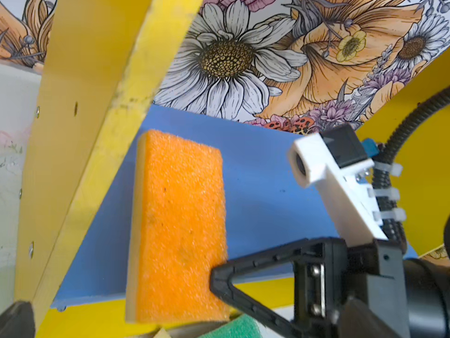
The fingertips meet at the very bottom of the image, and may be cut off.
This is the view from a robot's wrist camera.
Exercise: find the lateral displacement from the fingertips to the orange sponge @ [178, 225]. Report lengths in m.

Left by 0.005 m

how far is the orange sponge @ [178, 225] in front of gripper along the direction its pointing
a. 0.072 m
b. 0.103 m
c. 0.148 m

b.

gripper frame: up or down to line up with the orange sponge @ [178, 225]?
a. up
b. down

b.

